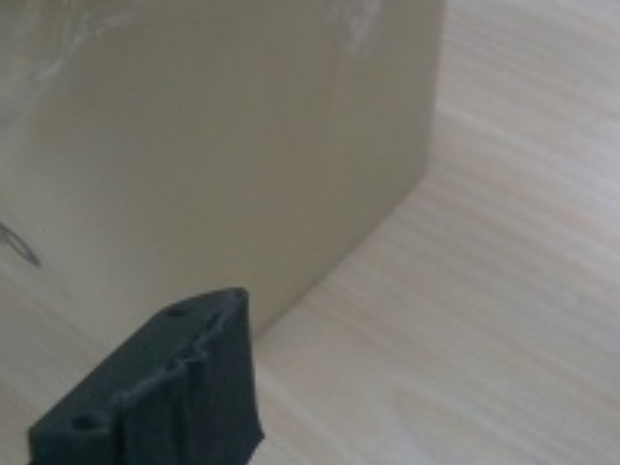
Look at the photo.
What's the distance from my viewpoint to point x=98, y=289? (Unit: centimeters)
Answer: 19.1
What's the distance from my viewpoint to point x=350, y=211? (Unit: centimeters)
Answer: 22.9
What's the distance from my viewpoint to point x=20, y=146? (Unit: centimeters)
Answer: 14.5
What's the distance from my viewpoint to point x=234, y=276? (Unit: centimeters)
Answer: 20.0
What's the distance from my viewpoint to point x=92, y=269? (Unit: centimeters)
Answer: 18.4
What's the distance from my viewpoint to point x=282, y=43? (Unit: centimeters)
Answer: 15.9
